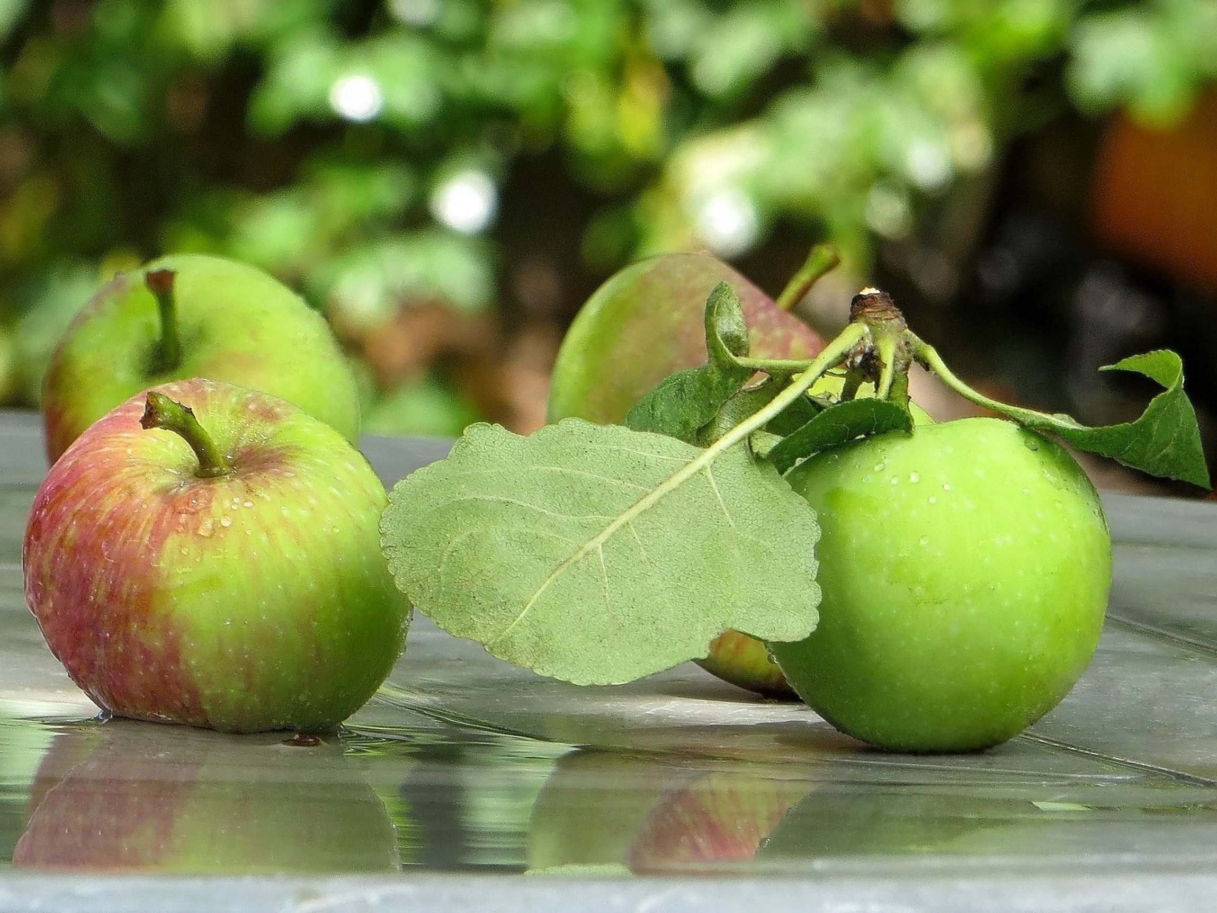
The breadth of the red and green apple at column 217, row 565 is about 6 centimetres.
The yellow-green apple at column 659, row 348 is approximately 6 centimetres in width.
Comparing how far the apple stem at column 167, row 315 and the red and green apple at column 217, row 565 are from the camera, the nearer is the red and green apple.
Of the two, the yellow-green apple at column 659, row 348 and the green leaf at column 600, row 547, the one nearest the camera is the green leaf.
